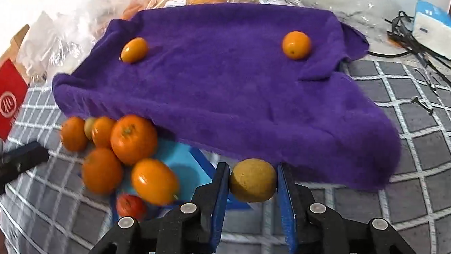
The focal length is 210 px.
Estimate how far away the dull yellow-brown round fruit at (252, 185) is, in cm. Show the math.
Physical span ≈ 2.4 cm
Opposite edges: (252, 158), (252, 202)
Span in pixels = 202 − 158 = 44 px
Depth = focal length × physical span / span in pixels = 210 × 2.4 / 44 = 11.5 cm
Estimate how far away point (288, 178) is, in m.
0.101
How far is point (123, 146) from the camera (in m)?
0.138
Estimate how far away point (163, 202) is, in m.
0.125
